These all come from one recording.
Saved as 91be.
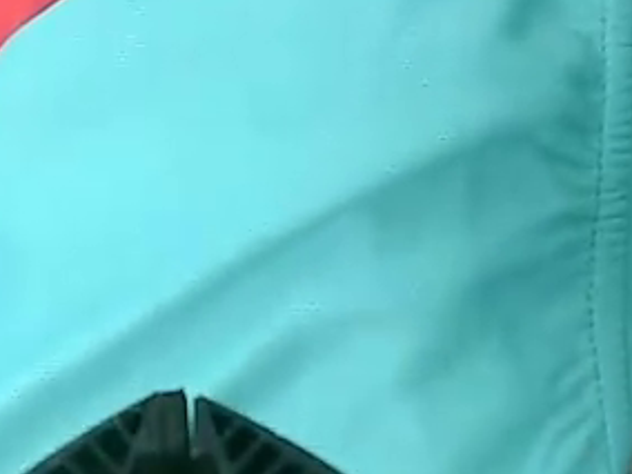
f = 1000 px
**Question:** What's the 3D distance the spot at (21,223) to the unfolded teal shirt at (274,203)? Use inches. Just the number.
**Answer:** 2.4

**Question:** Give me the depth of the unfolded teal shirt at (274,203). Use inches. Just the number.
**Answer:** 8.4

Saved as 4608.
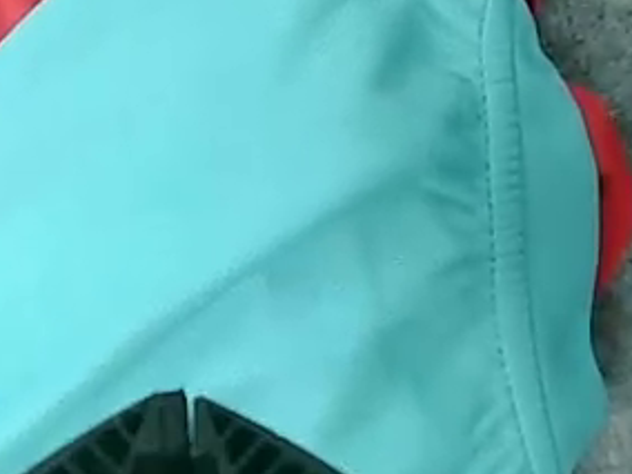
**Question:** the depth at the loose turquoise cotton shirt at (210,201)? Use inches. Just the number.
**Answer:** 8.4

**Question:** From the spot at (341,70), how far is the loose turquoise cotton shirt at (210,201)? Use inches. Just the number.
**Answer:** 1.5

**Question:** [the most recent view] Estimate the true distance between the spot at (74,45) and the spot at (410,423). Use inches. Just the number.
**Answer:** 4.4

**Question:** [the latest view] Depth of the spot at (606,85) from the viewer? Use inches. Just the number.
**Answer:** 10.5

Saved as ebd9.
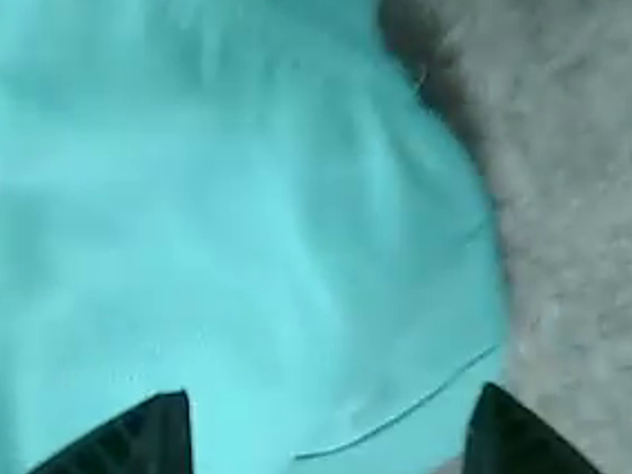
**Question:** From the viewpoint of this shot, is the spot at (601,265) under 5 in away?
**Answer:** No

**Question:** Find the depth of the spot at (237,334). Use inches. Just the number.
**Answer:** 6.5

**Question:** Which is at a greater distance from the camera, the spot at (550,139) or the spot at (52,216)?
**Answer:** spot at (550,139)

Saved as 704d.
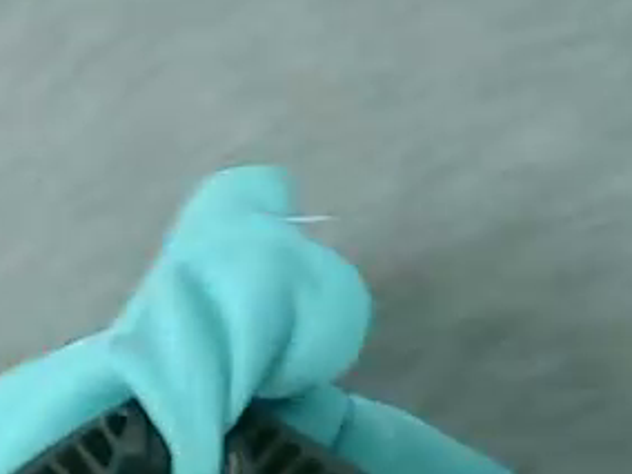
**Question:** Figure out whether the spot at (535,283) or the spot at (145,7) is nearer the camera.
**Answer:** spot at (535,283)

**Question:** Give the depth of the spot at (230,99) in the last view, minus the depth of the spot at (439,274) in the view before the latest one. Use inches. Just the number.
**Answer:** 9.3

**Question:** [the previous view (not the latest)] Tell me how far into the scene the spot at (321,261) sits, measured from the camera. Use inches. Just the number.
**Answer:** 6.5

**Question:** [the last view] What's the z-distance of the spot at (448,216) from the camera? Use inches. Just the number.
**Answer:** 14.9

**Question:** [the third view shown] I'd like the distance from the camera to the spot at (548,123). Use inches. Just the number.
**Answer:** 7.9

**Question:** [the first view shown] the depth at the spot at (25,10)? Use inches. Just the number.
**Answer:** 9.7

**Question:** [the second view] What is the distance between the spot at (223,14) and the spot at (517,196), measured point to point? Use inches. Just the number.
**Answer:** 2.9

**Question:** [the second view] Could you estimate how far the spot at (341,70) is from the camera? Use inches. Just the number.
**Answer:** 8.4

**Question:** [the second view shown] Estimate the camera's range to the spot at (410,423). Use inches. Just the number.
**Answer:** 8.5

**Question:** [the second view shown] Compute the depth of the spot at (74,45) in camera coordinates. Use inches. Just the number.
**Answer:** 8.9

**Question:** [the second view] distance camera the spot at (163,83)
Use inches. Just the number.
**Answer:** 8.7

